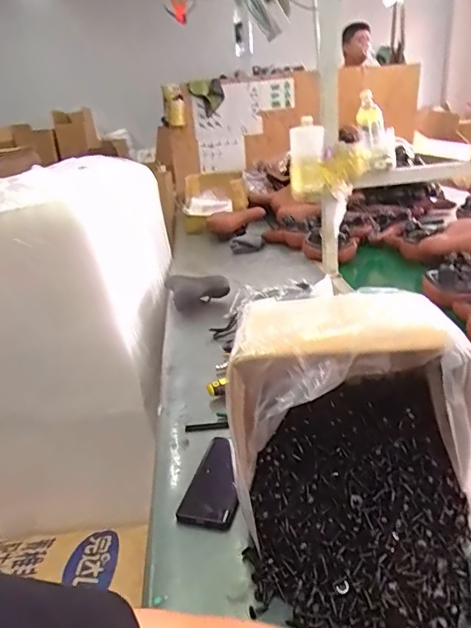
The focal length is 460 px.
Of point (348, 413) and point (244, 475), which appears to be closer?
point (244, 475)

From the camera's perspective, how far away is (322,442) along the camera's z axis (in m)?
0.60

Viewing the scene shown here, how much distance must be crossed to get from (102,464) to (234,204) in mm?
1409

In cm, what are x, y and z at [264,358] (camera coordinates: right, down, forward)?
(3.0, 4.6, 48.0)

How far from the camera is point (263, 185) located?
2661 millimetres

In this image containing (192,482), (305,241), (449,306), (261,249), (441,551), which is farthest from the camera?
(261,249)

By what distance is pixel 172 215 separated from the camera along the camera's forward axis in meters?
2.78

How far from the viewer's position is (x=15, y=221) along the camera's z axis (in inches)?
39.51

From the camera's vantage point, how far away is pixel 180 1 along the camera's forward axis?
2472 mm

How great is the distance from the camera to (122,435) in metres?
1.25

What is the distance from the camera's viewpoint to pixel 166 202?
8.880ft

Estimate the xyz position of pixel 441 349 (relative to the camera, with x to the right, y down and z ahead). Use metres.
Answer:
(0.206, 0.035, 0.465)

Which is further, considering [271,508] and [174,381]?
[174,381]

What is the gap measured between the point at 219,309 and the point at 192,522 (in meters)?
0.81

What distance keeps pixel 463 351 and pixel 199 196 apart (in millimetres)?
2347

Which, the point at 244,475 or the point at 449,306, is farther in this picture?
the point at 449,306

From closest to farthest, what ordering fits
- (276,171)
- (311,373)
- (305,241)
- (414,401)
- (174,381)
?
(311,373)
(414,401)
(174,381)
(305,241)
(276,171)

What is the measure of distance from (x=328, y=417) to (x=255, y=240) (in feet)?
4.54

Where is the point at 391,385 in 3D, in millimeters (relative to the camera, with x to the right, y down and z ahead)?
(211, 97, 627)

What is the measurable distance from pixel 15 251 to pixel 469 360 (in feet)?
3.22

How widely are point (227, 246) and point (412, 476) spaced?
1473 mm

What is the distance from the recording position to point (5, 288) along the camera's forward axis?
1.16m

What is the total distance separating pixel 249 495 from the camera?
569 mm
